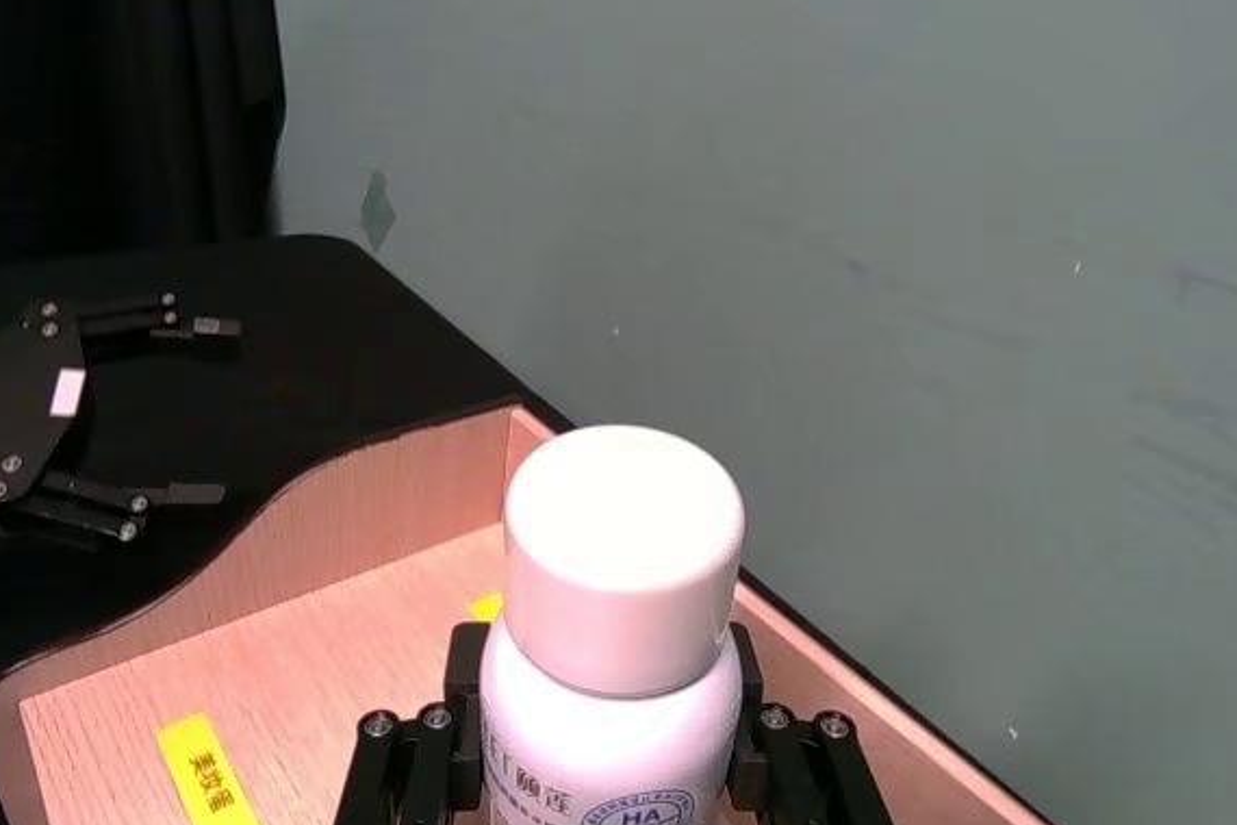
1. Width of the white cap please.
Approximately 3.2 cm.
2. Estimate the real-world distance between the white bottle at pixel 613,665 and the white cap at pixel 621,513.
Approximately 2.1 cm.
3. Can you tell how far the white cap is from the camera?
Approximately 12.0 cm.
